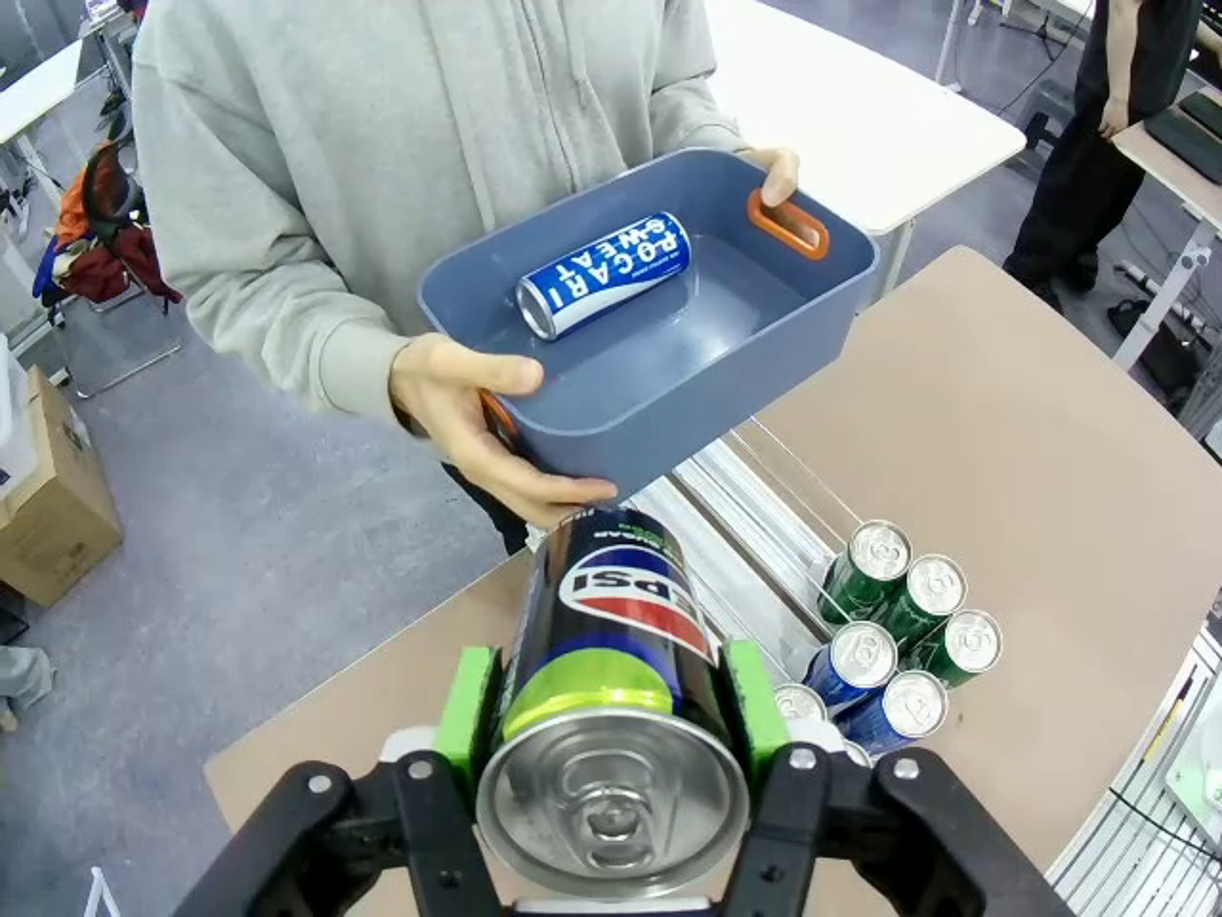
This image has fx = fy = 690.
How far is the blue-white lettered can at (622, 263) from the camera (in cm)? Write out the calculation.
Actual size ≈ 14.1 cm
Opposite edges: (524, 316), (684, 231)
Size in pixels = √((684 - 524)² + (316 - 231)²) = 181 px
Depth = focal length · actual size / size in pixels = 690 · 14.1 / 181 = 53.8 cm
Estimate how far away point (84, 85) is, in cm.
364.1
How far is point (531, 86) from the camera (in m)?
0.483
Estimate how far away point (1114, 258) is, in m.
2.222
